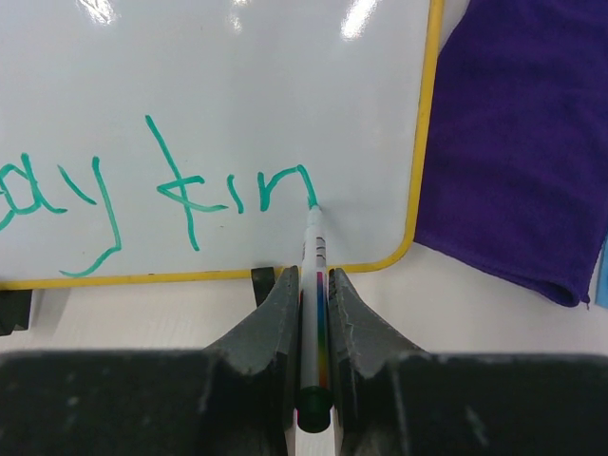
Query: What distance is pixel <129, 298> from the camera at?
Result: I'd estimate 26.9 centimetres.
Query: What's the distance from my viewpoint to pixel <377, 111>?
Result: The depth is 20.3 centimetres.
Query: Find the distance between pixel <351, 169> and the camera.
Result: The camera is 21.8 centimetres from pixel <351, 169>.
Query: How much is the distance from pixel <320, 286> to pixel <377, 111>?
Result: Around 11.0 centimetres.
